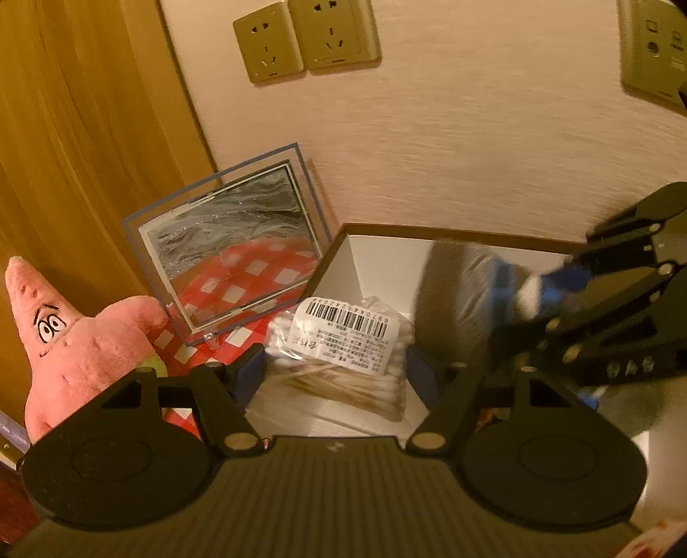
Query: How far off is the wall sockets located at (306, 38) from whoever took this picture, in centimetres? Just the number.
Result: 25.1
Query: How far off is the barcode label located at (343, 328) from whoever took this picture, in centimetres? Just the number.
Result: 13.7
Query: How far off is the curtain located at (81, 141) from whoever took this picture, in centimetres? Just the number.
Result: 27.1
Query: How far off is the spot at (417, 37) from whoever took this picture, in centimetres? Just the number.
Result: 20.9
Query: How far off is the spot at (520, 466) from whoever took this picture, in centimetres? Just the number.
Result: 4.6
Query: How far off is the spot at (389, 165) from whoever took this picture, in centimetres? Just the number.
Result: 31.5
